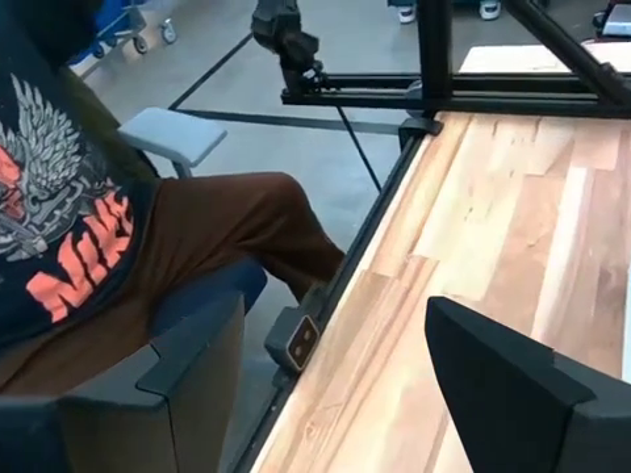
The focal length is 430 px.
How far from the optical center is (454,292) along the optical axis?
443 millimetres

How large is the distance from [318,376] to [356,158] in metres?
1.521

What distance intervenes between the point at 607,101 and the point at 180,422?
64.9 centimetres

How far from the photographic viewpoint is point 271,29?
674 mm

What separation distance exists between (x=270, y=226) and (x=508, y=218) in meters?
0.511

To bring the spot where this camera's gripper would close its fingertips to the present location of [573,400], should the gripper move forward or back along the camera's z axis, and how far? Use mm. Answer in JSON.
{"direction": "back", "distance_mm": 49}

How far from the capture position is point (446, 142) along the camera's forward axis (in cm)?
60.4

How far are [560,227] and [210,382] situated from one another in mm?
478

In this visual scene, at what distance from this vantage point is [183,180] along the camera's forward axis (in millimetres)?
850

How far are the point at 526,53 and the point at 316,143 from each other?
1369 millimetres

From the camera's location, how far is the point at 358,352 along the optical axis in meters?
0.424

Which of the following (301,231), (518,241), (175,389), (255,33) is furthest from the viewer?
(301,231)

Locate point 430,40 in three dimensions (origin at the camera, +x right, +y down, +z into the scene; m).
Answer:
(0.152, -0.262, 0.574)

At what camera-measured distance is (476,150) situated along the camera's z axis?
0.577m

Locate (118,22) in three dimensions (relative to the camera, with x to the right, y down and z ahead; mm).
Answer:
(-1604, -1739, 3397)

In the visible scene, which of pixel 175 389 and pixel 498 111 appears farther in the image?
pixel 498 111

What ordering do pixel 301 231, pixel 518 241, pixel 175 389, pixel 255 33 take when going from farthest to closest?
pixel 301 231, pixel 255 33, pixel 518 241, pixel 175 389

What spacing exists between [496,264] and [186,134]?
0.579 meters

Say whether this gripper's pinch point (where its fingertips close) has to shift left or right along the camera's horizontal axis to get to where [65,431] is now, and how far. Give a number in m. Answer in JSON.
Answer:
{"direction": "left", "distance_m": 0.028}

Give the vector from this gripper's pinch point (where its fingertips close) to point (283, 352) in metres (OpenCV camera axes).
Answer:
(-0.036, 0.087, 0.278)

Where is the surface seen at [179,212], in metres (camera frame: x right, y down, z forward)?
(-0.266, -0.047, 0.821)

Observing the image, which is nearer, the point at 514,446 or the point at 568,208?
the point at 514,446

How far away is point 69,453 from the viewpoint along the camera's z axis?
3.6cm

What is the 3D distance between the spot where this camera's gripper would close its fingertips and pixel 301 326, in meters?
0.301

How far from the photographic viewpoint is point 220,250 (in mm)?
837

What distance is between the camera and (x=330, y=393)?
1.321 ft

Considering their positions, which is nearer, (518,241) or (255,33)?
(518,241)
